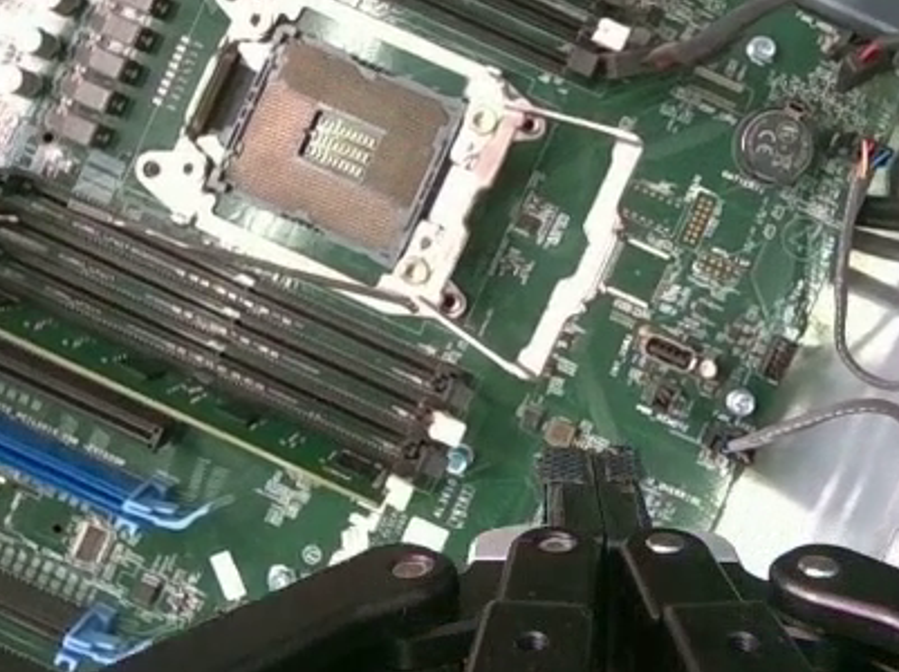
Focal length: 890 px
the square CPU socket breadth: 5.9 centimeters.
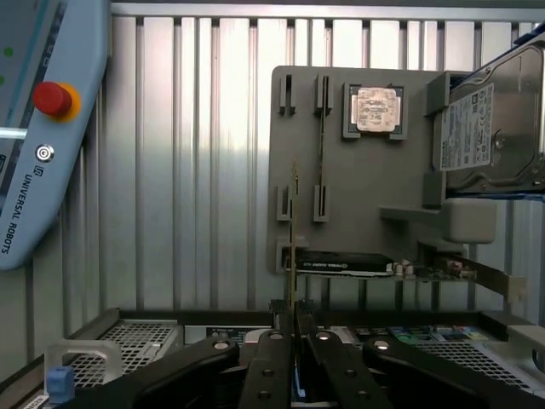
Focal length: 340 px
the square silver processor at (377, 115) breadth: 4.2 centimeters.
